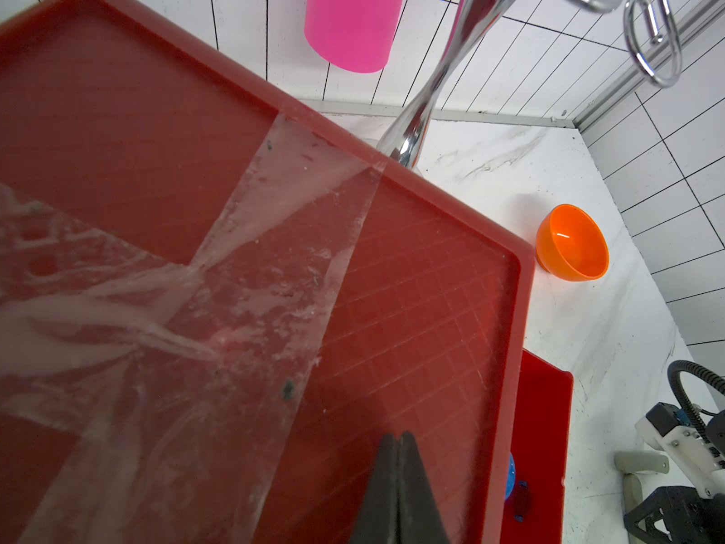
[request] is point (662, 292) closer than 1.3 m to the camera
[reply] yes
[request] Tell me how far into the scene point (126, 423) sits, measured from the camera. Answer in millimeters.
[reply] Maybe 78 mm.
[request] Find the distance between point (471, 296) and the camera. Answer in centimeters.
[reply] Approximately 11.9 cm.
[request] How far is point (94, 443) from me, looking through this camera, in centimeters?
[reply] That's 7.6 cm.
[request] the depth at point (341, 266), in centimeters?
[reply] Somewhere near 10.8 cm.
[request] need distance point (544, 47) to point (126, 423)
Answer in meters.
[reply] ~0.658 m
